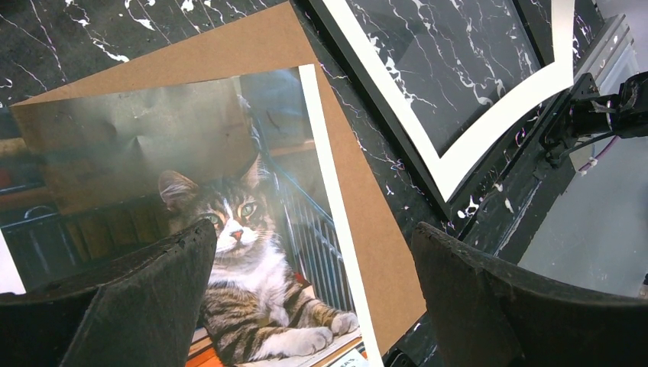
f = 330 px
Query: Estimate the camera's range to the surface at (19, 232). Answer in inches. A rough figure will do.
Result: The camera is 10 in from the surface at (19, 232).
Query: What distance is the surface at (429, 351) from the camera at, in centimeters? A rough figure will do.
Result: Estimated at 44 cm.
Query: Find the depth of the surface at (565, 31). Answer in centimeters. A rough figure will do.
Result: It's roughly 57 cm from the lens.
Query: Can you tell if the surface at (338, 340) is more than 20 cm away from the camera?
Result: yes
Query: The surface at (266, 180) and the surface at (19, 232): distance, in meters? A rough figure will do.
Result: It comes to 0.20 m.
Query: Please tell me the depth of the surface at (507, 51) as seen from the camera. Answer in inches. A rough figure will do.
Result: 20 in.
